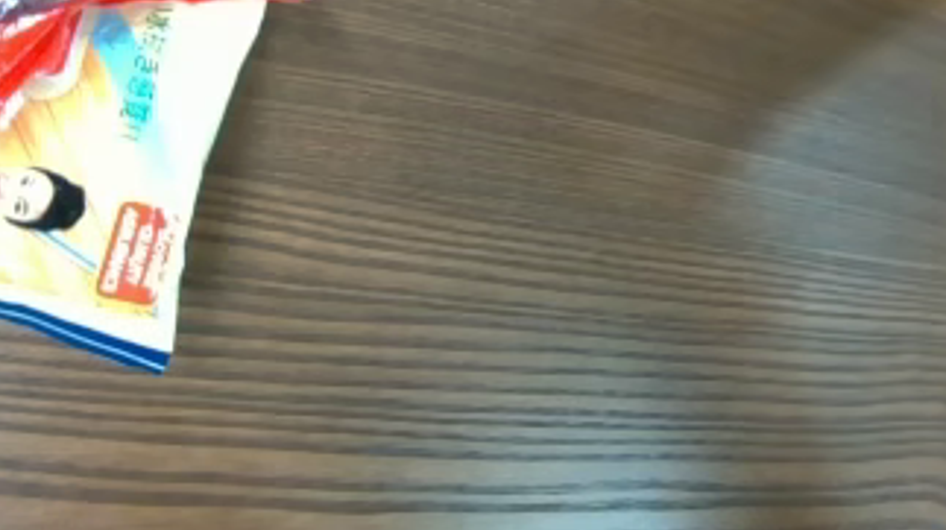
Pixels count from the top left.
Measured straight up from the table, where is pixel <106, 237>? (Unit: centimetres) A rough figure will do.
Around 5 centimeters.
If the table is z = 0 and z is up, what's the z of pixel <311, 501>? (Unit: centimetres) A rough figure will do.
Around 0 centimeters.
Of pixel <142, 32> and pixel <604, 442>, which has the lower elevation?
Pixel <604, 442>.
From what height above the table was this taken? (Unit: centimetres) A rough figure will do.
Around 33 centimeters.
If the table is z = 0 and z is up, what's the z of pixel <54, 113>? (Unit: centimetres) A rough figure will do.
Around 4 centimeters.
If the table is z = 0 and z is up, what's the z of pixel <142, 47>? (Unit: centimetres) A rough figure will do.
Around 4 centimeters.
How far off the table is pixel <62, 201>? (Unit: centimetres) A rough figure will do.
Around 5 centimeters.
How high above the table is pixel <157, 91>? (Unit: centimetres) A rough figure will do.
Around 4 centimeters.
